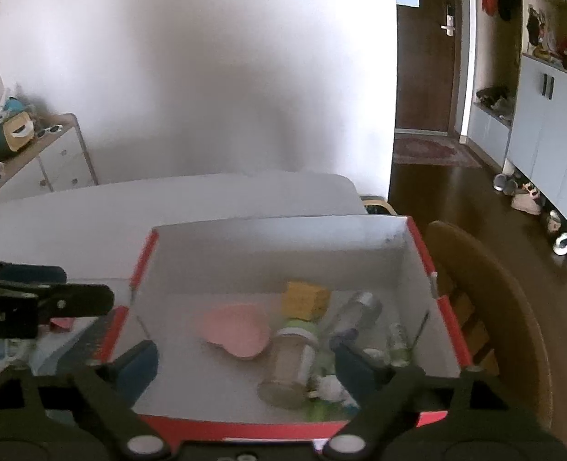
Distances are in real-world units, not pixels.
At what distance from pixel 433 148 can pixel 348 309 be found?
8.384 ft

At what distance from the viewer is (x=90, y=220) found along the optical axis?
55.9cm

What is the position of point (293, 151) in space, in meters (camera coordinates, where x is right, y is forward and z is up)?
(0.042, 1.292, 0.305)

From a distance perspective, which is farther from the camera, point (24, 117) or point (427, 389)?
point (24, 117)

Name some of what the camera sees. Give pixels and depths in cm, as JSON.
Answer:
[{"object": "pink dish", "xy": [237, 330], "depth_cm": 33.1}, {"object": "box", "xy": [278, 234], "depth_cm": 35.1}]

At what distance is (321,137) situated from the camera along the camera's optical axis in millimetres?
1258

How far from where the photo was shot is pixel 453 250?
1.449 ft

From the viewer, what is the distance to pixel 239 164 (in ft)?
4.34

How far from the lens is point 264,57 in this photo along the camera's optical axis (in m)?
1.08

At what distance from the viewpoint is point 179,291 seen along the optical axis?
391 mm

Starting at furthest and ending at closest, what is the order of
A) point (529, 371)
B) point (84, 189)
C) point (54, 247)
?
point (84, 189)
point (54, 247)
point (529, 371)

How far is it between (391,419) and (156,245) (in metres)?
0.31

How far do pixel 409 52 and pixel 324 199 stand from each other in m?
2.44

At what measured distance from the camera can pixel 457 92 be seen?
2.48 m

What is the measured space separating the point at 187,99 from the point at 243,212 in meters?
0.81

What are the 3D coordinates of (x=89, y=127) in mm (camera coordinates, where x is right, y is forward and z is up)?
(-771, 1184, 442)

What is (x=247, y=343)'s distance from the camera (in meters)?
0.32

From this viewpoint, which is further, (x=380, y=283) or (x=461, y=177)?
(x=461, y=177)
